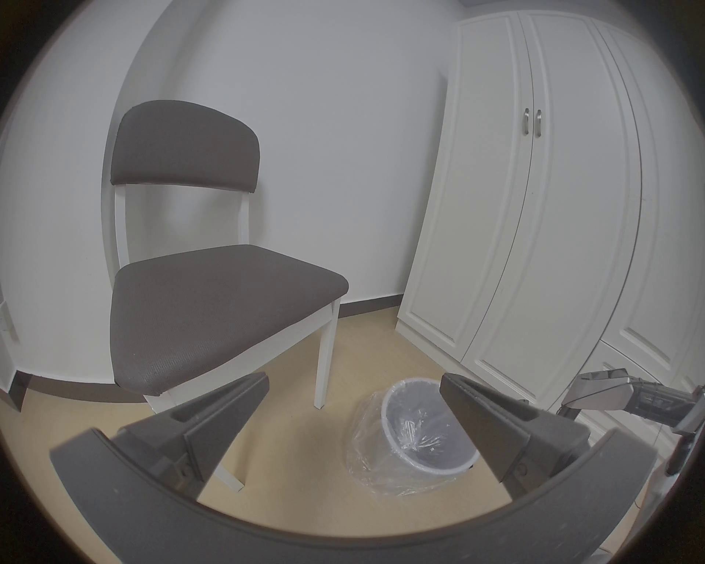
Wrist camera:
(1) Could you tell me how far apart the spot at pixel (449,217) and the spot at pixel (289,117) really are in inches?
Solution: 28.6 inches
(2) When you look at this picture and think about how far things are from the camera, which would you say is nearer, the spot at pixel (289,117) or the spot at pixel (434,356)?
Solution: the spot at pixel (289,117)
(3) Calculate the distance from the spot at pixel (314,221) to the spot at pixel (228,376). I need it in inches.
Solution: 26.3 inches
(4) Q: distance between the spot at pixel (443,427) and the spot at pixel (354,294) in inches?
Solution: 30.0 inches
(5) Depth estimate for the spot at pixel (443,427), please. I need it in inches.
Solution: 14.0 inches
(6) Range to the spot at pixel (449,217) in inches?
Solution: 27.9 inches
